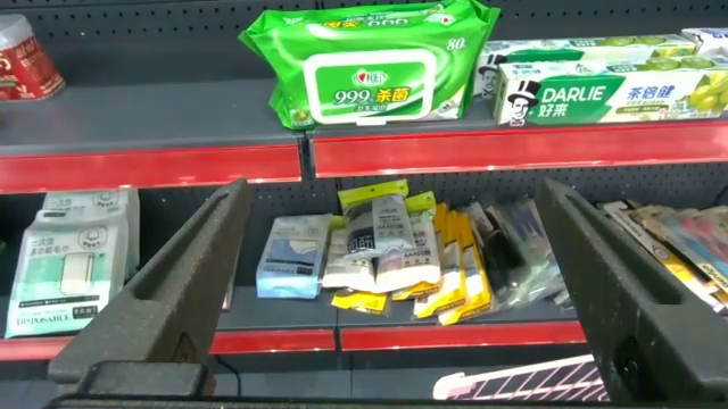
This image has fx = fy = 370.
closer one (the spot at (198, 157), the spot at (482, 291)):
the spot at (198, 157)
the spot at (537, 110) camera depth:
384 millimeters
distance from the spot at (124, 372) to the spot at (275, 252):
717 millimeters
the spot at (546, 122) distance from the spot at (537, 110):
19 millimeters
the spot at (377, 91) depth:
353 millimeters
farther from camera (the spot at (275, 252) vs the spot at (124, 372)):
the spot at (275, 252)
